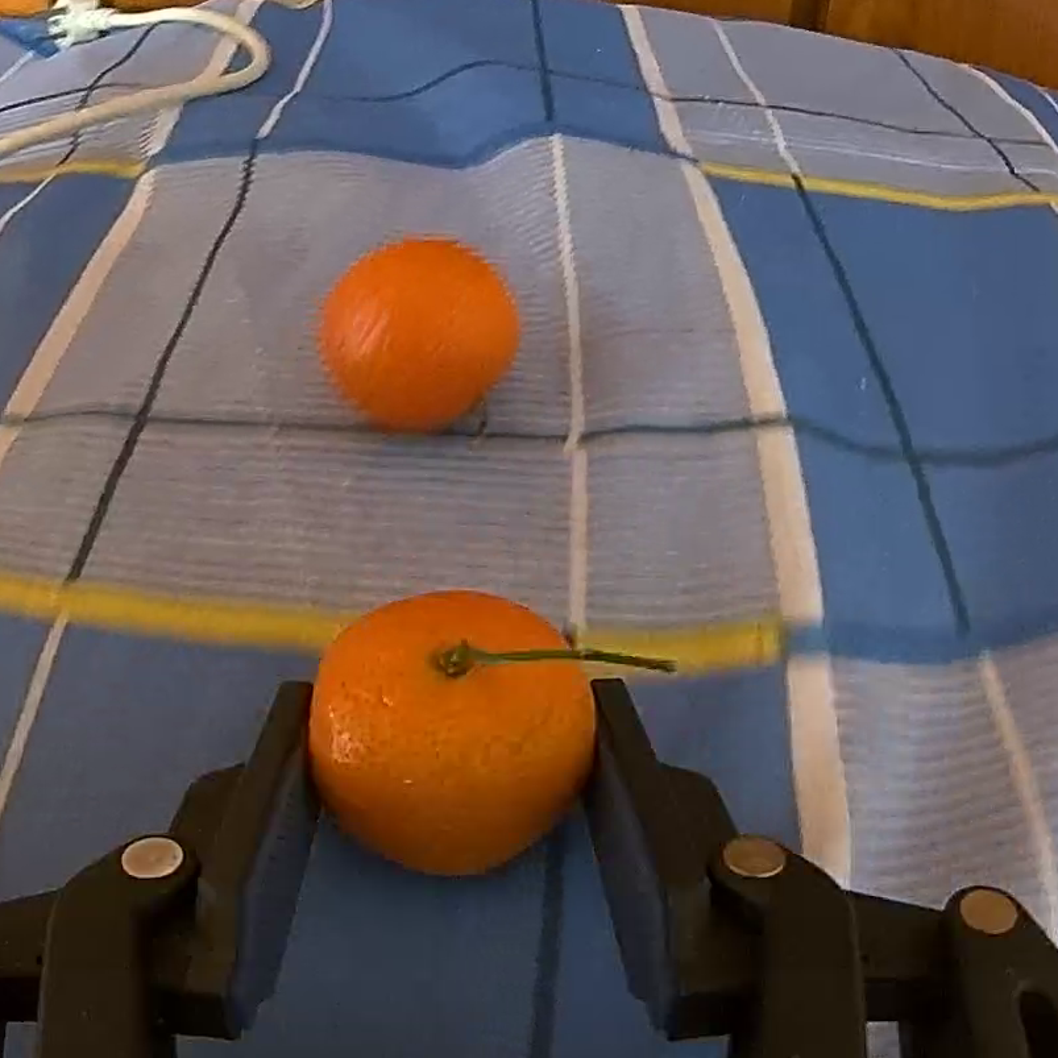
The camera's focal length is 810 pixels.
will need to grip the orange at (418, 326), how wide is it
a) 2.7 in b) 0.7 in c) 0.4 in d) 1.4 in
d)
